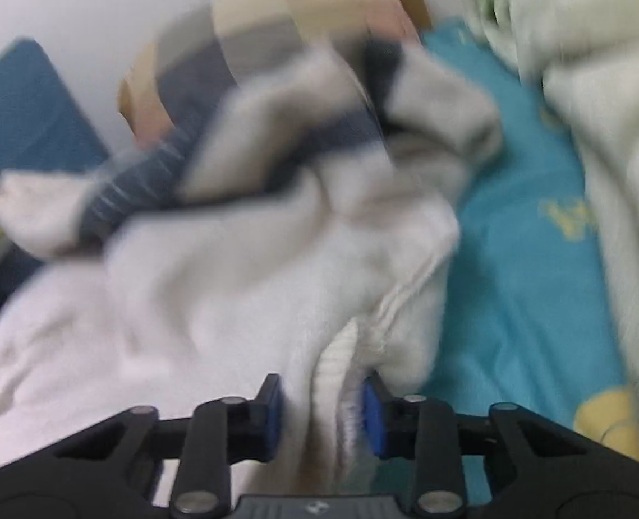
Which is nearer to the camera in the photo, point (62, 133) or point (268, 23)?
point (268, 23)

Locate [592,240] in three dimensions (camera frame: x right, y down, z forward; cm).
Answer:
(19.8, -1.7, 25.6)

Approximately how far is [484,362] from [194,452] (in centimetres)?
19.7

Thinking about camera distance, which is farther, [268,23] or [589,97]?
[268,23]

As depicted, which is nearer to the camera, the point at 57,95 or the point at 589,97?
the point at 589,97

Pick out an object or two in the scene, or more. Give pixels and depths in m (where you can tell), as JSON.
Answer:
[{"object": "sweater", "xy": [223, 272]}, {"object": "checked pillow", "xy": [290, 20], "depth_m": 0.745}]

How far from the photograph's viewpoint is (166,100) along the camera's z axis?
798 millimetres

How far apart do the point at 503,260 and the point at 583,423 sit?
0.444 feet

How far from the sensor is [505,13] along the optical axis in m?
0.466

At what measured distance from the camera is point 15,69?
94.7 centimetres

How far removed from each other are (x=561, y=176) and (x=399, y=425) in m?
0.316

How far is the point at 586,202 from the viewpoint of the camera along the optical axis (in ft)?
0.931

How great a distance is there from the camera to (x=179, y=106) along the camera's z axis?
2.583ft

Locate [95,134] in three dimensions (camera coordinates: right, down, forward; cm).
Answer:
(-71.0, -40.9, 115.4)

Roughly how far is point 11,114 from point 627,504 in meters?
1.497

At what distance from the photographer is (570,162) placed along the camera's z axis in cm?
32.2

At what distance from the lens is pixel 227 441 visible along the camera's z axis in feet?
0.263

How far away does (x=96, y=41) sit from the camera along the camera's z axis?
96.1 cm
